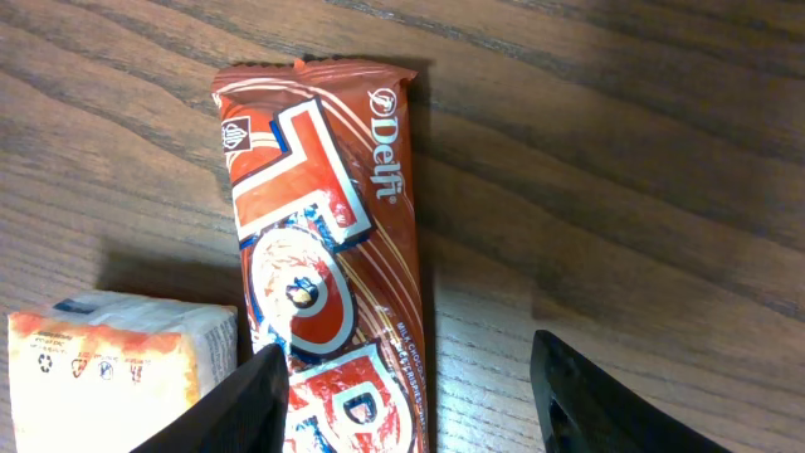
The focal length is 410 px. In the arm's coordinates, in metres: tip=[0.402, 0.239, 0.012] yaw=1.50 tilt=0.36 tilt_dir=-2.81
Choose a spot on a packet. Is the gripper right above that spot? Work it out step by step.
Packet: pixel (315, 115)
Spot straight below the gripper: (400, 366)
Gap right in the image: about -0.020 m
Gap up in the image: about 0.060 m
Image right, in the arm's axes = (cos(yaw), sin(yaw)) = (cos(1.50), sin(1.50)) = (0.071, 0.997)
Image up, in the arm's axes = (-sin(yaw), cos(yaw)) = (-0.997, 0.071)
Move = gap right * image right + gap up * image up = -0.020 * (0.071, 0.997) + 0.060 * (-0.997, 0.071) = (-0.061, -0.016) m
Goal = tip + move = (0.402, 0.239) + (-0.061, -0.016) = (0.341, 0.223) m
Length of the move = sqrt((-0.061)^2 + (-0.016)^2) = 0.063 m
Lined up (within 0.02 m)? 0.063 >= 0.02, so no
